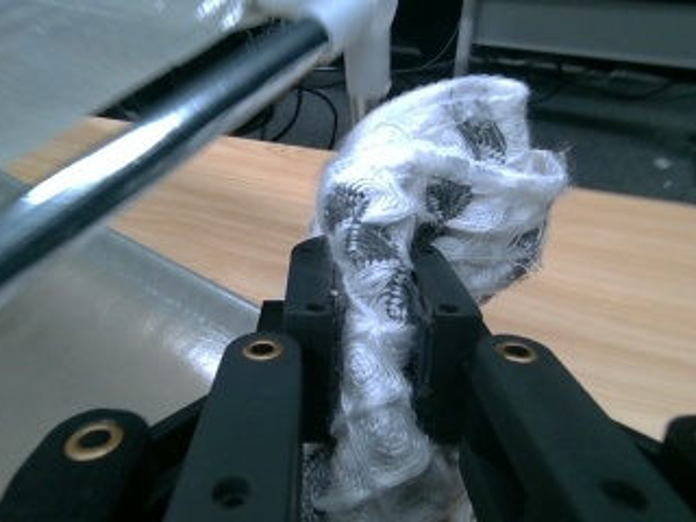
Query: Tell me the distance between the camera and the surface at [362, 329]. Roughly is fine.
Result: Looks like 87 millimetres.
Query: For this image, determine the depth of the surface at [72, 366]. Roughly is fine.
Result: Roughly 267 millimetres.
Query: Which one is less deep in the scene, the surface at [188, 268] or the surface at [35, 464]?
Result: The surface at [35, 464] is nearer the lens.
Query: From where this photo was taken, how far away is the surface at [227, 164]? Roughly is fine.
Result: The depth is 398 millimetres.
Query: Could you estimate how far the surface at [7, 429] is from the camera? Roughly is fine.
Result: 242 millimetres, roughly.
